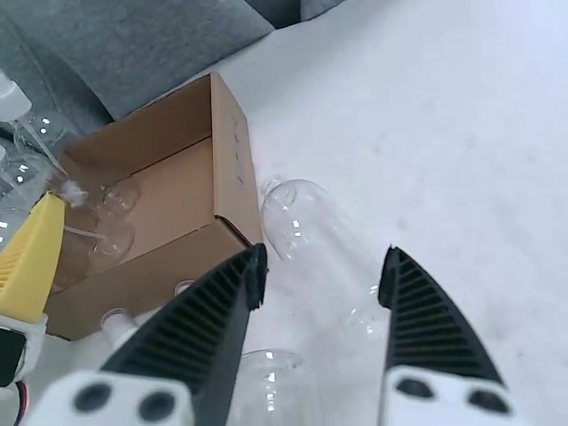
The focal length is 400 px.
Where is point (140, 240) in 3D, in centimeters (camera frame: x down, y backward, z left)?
(2.2, -31.7, 12.0)

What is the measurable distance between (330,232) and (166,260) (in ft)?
0.32

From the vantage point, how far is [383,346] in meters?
0.19

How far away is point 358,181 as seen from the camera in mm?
264

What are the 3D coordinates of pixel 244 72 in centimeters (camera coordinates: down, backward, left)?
(-14.9, -42.4, 5.1)

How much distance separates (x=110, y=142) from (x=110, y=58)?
97mm

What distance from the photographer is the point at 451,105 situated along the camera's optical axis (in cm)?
27.4

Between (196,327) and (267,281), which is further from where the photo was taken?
(267,281)

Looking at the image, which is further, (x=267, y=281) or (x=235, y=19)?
(x=235, y=19)

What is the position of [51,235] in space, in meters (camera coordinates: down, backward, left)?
(0.012, -0.216, 0.130)

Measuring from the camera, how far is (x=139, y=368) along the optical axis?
0.271 feet

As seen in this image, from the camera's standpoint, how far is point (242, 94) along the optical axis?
399mm

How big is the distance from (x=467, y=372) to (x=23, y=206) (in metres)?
0.27

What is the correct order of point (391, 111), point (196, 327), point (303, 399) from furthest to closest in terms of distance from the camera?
point (391, 111), point (303, 399), point (196, 327)

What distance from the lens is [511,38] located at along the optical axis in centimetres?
29.2

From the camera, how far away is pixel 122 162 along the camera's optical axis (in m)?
0.36

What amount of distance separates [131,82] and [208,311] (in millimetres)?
366

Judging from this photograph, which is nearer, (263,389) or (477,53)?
(263,389)

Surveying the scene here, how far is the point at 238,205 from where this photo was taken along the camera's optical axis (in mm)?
242

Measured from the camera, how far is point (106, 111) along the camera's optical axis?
1.389ft

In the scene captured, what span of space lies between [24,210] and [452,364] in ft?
0.87

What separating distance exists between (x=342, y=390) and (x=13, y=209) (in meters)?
0.22

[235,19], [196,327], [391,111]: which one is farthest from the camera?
[235,19]
